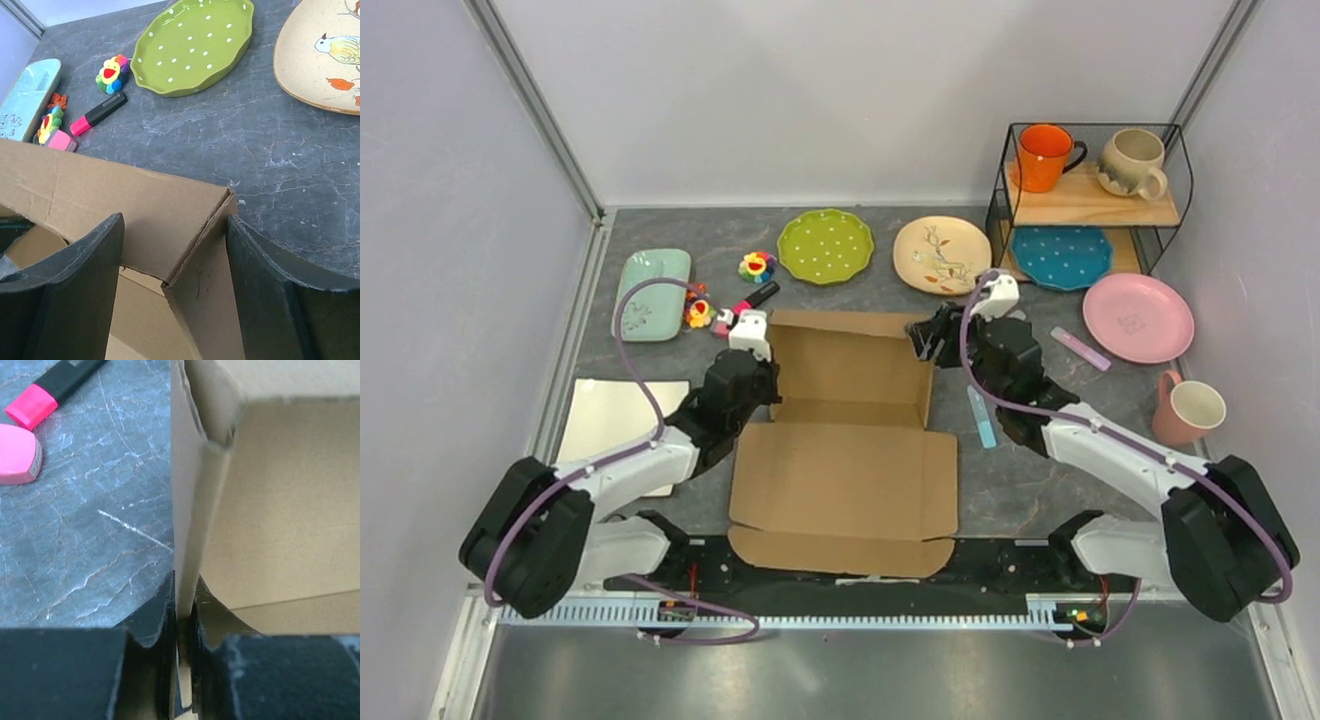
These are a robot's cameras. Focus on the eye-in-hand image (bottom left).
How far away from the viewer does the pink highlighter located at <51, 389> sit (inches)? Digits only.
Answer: 9.4
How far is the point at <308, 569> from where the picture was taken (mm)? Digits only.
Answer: 200
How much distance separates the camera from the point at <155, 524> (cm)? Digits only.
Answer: 23.6
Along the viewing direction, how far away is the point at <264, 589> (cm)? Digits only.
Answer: 20.7
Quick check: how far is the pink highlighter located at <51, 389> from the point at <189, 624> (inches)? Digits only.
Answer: 9.1
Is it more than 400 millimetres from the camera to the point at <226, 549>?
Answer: No
